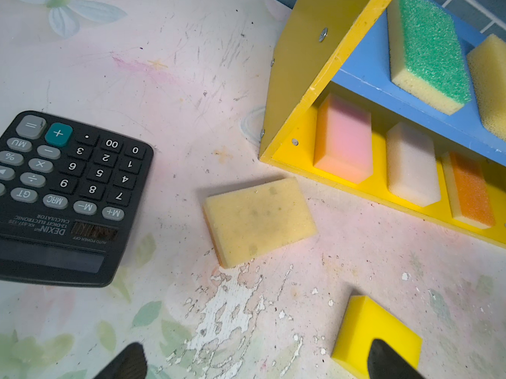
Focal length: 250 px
Using only one horizontal arrow key, which one, left or right, walks a crosshair from the pink sponge located at (343, 143) onto the black calculator?
left
Towing the orange sponge located at (469, 200) and the black calculator away from the lens together, is the black calculator the trailing one?
yes
Does nudging the pink sponge located at (343, 143) toward the right edge of the picture mean closing in on the black calculator sideways?
no
To find the orange sponge located at (469, 200) in a copy of this photo flipped top-to-bottom, should you look on the right or left?
right
Which of the pink sponge located at (343, 143) or the black calculator would a ball rolled straight from the camera at constant speed take longer to hit, if aimed at each in turn?
the pink sponge
